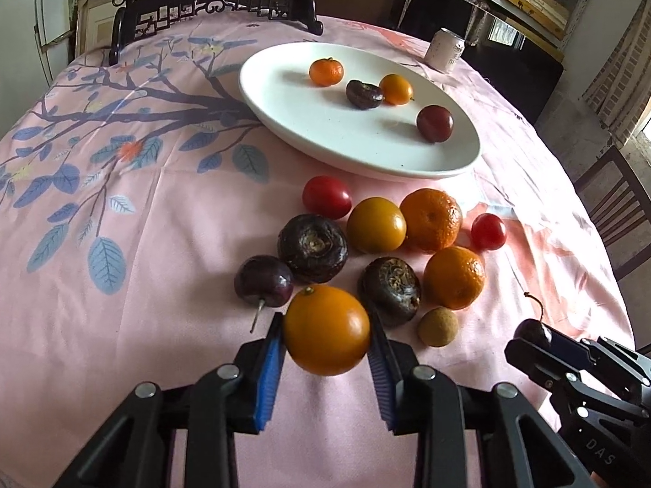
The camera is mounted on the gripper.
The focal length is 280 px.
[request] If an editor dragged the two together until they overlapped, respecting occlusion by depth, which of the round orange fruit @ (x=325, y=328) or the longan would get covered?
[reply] the longan
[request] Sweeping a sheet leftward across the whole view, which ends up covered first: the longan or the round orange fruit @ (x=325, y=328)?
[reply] the longan
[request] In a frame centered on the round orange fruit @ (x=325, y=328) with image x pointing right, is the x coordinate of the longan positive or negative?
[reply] positive
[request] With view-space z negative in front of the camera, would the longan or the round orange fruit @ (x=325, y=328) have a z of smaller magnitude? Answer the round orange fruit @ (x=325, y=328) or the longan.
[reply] the round orange fruit
